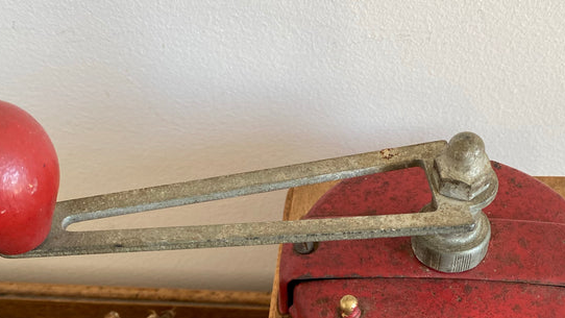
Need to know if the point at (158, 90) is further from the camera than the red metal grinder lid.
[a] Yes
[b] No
[a] Yes
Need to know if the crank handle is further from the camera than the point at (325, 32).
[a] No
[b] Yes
[a] No
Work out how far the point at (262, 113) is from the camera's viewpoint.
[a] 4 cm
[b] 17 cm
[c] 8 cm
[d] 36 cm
[d] 36 cm
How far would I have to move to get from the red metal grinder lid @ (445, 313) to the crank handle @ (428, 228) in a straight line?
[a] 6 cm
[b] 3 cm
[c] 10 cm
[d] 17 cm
[b] 3 cm
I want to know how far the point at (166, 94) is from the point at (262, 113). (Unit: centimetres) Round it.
4 cm
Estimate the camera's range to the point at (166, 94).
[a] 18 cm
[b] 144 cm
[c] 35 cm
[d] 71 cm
[c] 35 cm
